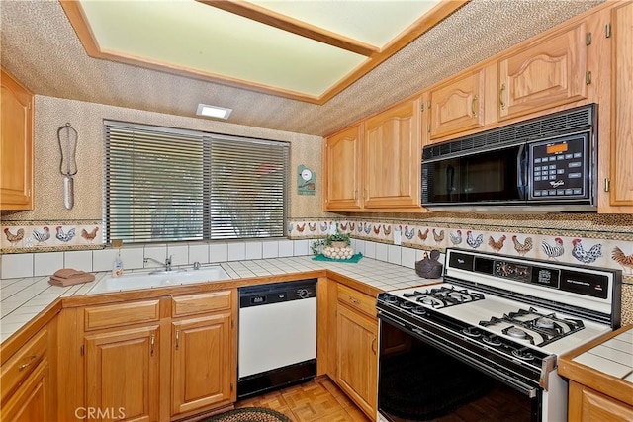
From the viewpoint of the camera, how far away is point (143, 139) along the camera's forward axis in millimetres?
2291

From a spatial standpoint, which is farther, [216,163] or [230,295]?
[216,163]

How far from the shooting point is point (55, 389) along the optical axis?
151 centimetres

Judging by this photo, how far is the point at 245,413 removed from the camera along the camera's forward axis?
1.94 meters

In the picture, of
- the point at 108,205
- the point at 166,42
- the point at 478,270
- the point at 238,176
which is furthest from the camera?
the point at 238,176

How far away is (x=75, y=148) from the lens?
2.06 metres

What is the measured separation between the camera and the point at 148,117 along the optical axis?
7.43ft

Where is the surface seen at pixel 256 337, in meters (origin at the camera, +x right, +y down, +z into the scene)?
(-0.41, 0.87, 2.05)

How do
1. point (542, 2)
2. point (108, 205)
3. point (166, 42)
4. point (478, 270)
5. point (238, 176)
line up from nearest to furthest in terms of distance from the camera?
point (542, 2)
point (166, 42)
point (478, 270)
point (108, 205)
point (238, 176)

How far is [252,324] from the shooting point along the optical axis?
2.04m

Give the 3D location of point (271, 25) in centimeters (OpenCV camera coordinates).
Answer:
(-19, -77, 123)

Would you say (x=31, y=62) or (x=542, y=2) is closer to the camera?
(x=542, y=2)

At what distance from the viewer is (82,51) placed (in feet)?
4.54

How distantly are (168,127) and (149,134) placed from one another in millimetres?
147

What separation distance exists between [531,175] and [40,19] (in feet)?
6.75

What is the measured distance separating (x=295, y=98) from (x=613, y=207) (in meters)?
1.67

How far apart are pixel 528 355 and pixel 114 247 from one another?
2.45 metres

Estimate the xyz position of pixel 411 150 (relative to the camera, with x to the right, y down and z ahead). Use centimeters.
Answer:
(61, -38, 190)

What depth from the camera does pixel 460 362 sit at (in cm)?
122

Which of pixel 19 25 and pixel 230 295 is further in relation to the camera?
pixel 230 295

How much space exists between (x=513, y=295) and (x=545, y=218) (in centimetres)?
42

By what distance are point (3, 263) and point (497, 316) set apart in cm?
284

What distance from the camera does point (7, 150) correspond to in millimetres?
1607
